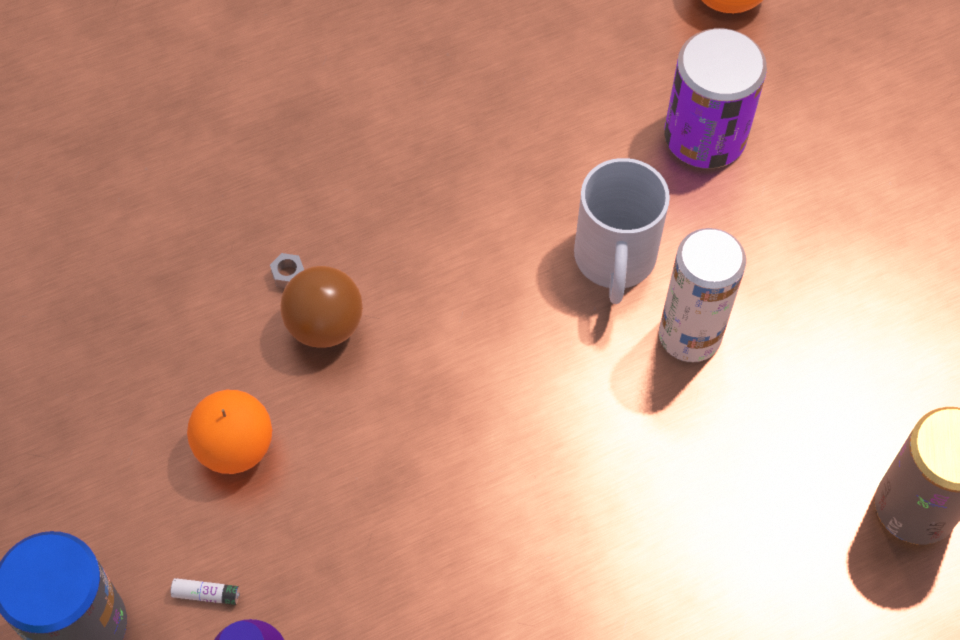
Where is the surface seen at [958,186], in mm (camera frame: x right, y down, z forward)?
(419, -117, 1393)

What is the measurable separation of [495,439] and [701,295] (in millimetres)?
206

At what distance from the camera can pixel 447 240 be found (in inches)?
53.66

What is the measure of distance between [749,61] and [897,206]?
0.193 metres

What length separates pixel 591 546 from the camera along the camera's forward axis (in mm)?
1236

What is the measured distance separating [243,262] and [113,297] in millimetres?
112

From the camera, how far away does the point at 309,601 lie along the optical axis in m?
1.214

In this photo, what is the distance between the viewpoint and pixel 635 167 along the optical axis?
1298mm

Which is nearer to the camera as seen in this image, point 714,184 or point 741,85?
point 741,85

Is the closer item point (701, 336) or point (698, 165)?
point (701, 336)

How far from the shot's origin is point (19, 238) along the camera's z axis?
1.360 meters

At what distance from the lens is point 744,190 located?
1389 mm

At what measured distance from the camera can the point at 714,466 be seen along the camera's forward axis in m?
1.268

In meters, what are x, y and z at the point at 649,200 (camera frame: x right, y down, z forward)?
(0.141, -0.100, 1.325)

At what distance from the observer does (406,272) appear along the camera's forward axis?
4.423 feet

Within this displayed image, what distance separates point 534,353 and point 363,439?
159 mm

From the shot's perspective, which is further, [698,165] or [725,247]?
[698,165]
